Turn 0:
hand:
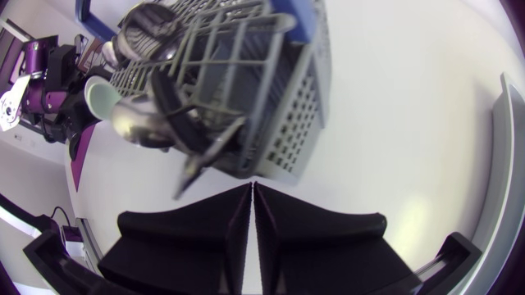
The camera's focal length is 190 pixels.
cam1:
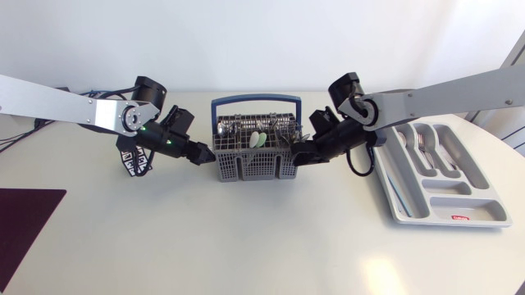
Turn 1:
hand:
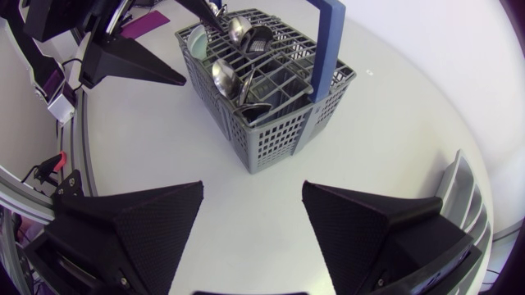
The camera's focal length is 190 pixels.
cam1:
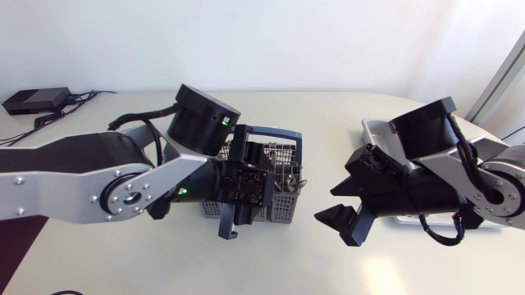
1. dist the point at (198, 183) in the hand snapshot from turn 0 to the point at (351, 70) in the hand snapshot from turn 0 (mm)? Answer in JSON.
{"result_mm": 227}
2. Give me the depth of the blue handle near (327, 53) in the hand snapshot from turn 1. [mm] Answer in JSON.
{"result_mm": 117}
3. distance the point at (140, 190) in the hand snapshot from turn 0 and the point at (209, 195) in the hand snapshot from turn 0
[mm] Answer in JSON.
{"result_mm": 147}
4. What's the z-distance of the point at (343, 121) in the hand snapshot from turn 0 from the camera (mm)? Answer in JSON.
{"result_mm": 173}
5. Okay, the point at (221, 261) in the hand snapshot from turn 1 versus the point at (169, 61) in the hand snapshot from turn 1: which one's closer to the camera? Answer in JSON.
{"result": "point at (221, 261) in the hand snapshot from turn 1"}
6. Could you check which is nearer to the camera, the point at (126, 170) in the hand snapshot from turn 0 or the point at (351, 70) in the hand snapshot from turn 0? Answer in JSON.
{"result": "point at (351, 70) in the hand snapshot from turn 0"}
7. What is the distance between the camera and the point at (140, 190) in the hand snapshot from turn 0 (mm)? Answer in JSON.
{"result_mm": 258}
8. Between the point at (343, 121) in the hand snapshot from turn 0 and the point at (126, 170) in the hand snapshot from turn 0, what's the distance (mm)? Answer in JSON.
{"result_mm": 360}
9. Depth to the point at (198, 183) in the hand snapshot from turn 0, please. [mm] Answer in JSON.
{"result_mm": 217}
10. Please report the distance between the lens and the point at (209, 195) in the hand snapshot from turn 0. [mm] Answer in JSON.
{"result_mm": 206}
